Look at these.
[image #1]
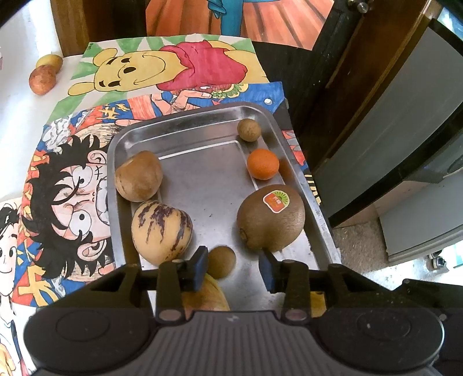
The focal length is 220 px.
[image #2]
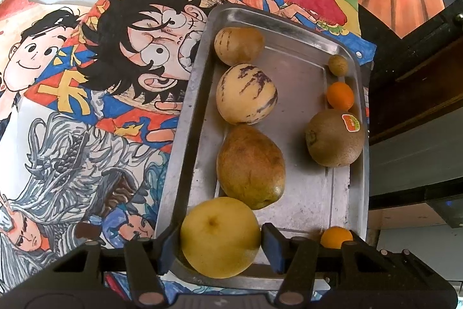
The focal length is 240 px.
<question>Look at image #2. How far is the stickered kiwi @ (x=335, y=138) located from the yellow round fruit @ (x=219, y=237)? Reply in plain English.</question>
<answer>It comes to 13.7 cm.</answer>
